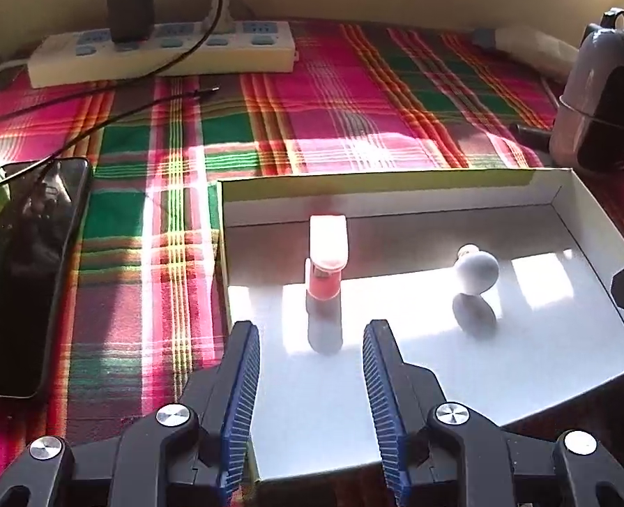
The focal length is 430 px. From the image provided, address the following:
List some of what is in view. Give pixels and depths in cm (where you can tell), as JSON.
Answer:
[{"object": "black phone", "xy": [14, 275], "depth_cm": 18.7}, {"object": "charger", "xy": [129, 5], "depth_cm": 30.6}, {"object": "small key ring", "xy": [476, 271]}, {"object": "white cardboard tray", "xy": [600, 229], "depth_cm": 23.9}, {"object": "small pink bottle", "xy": [326, 261], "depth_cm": 19.9}]

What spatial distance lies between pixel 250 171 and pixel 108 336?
13.8 cm

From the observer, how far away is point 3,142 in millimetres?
265

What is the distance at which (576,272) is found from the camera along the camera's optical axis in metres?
0.245

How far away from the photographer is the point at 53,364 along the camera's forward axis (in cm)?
17.3

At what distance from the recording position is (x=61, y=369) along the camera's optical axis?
172 millimetres

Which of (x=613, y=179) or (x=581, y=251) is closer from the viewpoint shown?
(x=581, y=251)

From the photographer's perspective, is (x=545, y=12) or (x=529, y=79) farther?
(x=545, y=12)

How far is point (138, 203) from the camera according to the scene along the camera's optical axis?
242mm

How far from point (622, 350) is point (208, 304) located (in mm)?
243

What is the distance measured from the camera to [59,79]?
320 mm

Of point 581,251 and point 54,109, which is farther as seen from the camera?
point 54,109

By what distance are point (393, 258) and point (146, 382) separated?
0.473 feet

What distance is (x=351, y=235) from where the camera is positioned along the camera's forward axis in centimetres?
24.2

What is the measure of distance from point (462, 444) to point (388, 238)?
0.588ft

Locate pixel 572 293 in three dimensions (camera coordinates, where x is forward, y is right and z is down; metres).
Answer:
(0.234, 0.163, 0.028)

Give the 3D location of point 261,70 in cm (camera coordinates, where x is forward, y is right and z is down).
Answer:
(35.8, -4.5, -16.3)

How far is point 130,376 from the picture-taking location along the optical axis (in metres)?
0.176
